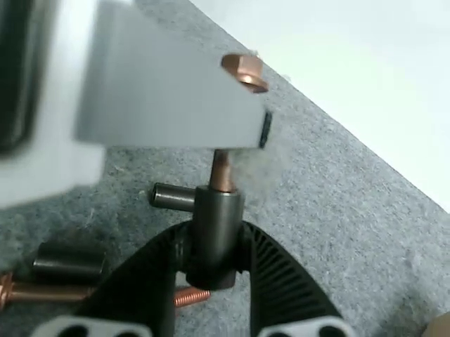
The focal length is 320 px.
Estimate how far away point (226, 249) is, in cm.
10.9
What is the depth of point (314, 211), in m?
0.29
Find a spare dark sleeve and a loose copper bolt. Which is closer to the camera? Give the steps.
Spare dark sleeve: pixel (171, 196), depth ≈ 21.9 cm
Loose copper bolt: pixel (35, 290), depth ≈ 15.4 cm
Depths: 15.4 < 21.9
Closer to the camera: loose copper bolt
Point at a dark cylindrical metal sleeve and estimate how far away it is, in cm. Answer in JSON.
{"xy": [216, 210], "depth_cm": 10.7}
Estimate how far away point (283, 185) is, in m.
0.30
